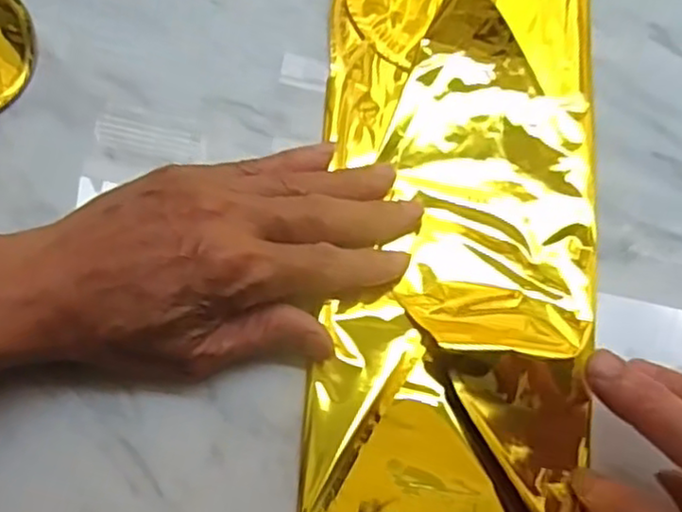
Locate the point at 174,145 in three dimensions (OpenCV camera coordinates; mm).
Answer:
(-85, -54, 334)

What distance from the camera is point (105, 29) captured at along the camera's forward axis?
1.154 ft

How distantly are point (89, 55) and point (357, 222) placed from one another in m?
0.167

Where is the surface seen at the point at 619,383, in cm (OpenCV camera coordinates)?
(10.2, 5.0, 26.8)

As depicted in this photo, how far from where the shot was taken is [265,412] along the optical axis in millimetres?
290

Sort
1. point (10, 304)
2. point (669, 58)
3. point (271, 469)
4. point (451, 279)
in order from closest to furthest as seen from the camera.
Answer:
1. point (10, 304)
2. point (271, 469)
3. point (451, 279)
4. point (669, 58)

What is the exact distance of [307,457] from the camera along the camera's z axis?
283mm

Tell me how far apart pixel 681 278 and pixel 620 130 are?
0.077m

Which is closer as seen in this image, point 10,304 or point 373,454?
point 10,304

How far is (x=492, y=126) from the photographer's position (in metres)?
0.349

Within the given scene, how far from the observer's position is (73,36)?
1.140 ft

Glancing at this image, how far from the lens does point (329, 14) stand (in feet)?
1.210

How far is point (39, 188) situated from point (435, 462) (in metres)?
0.228

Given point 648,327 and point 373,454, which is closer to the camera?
point 373,454

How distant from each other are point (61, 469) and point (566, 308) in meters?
0.238

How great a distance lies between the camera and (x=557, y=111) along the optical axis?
13.85 inches

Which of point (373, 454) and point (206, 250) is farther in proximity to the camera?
point (373, 454)

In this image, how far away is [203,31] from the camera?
357 millimetres

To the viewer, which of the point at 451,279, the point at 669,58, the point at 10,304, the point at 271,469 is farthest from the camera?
the point at 669,58

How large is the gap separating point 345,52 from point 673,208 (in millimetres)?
175

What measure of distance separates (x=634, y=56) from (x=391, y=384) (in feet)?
0.689

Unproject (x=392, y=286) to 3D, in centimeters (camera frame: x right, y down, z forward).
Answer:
(2.2, 1.6, 31.9)

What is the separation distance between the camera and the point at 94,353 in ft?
0.855
